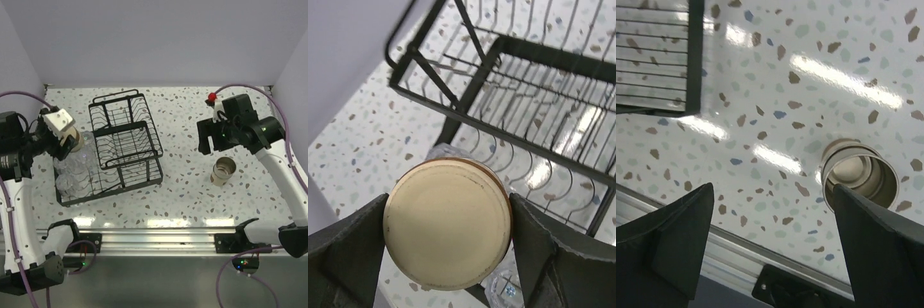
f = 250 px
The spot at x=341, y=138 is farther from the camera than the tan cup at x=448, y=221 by 490 mm.
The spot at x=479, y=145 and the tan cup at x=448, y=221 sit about 373 mm from each other.
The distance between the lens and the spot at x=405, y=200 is 126 mm.
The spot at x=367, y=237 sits 109 mm from the camera.
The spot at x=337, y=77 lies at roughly 615 mm from the camera.
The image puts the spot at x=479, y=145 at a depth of 491 mm.
